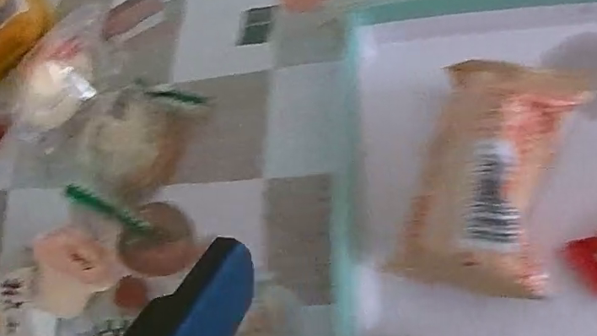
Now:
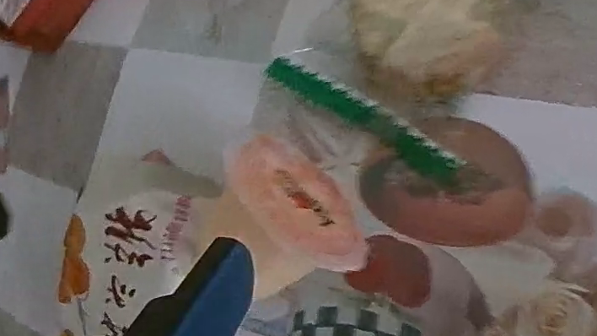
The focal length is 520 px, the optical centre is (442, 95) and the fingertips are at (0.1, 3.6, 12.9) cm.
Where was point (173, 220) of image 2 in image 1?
[31, 280]
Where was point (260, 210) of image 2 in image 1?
[51, 264]
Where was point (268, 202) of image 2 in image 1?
[55, 260]
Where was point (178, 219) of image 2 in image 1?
[33, 279]
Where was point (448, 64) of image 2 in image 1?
[135, 173]
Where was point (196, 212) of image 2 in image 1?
[41, 273]
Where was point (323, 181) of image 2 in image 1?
[95, 247]
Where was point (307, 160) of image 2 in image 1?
[89, 238]
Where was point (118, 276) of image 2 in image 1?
[10, 317]
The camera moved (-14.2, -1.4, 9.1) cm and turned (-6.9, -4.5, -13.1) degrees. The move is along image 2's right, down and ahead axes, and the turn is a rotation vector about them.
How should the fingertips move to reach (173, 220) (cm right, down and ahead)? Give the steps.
In image 1: (31, 280)
Lens distortion: too large to triangulate
Depth by eye ≈ 13.9 cm
Right of the camera ≈ -8.2 cm
Down from the camera ≈ 3.8 cm
From the fingertips = (right, down, depth) - fingertips = (-8.2, 3.8, 13.9) - (0.1, 3.6, 12.9) = (-8.3, 0.2, 1.0) cm
Between the fingers? no
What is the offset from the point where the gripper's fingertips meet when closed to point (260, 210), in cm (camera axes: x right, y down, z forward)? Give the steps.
In image 1: (51, 264)
Lens distortion: too large to triangulate
Depth by eye ≈ 12.0 cm
Right of the camera ≈ -4.5 cm
Down from the camera ≈ 2.8 cm
From the fingertips = (right, down, depth) - fingertips = (-4.5, 2.8, 12.0) - (0.1, 3.6, 12.9) = (-4.6, -0.8, -0.9) cm
Between the fingers? maybe
